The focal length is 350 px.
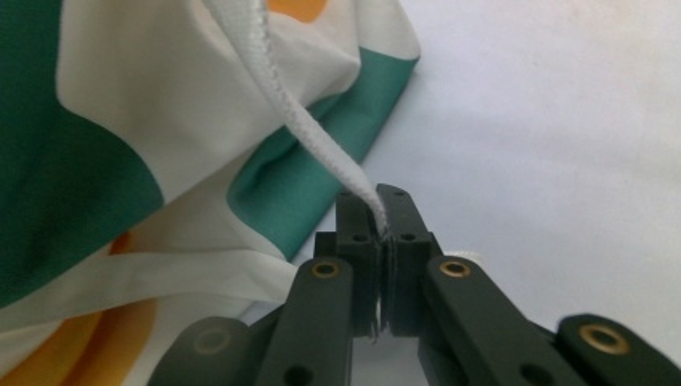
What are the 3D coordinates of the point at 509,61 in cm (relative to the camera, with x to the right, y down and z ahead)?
(10.7, -8.2, 21.8)

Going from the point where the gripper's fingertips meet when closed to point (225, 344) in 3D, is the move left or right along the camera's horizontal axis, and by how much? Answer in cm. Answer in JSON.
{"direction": "left", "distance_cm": 2.8}

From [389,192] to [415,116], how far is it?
0.101 meters

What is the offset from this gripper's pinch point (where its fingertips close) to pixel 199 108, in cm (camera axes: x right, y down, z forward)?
(-5.9, -3.7, 1.3)

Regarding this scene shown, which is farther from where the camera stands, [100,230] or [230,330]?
[100,230]

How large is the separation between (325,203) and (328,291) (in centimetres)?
10.9

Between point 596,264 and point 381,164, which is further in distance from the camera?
point 381,164

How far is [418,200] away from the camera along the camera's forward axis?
0.179 metres

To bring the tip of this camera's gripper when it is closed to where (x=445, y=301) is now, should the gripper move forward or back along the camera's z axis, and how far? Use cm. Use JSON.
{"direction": "back", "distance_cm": 4.7}

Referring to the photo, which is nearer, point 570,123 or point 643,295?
point 643,295

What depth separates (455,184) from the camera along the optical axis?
0.180m

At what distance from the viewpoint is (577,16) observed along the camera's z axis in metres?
0.226

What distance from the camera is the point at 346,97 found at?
186 millimetres

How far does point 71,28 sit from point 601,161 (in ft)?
0.719

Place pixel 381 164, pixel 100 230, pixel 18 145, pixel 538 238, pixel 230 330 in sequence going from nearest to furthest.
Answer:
pixel 230 330 < pixel 18 145 < pixel 100 230 < pixel 538 238 < pixel 381 164

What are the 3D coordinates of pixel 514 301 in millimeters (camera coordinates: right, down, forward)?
(73, 45, 145)

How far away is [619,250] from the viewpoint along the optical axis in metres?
0.147

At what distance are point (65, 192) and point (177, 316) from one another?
0.250ft

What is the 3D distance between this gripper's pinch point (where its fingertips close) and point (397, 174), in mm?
83

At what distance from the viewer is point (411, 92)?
221 millimetres

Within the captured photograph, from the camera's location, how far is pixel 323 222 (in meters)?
0.179

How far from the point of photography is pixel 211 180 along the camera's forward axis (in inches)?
6.06

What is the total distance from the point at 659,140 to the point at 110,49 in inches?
9.34

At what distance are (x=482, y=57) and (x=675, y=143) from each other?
4.36 inches

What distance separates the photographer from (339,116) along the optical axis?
7.22 inches

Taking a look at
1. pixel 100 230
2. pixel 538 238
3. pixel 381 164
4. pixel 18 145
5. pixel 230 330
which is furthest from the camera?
pixel 381 164

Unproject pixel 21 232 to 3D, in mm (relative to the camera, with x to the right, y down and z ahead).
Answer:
(-100, 13, 109)
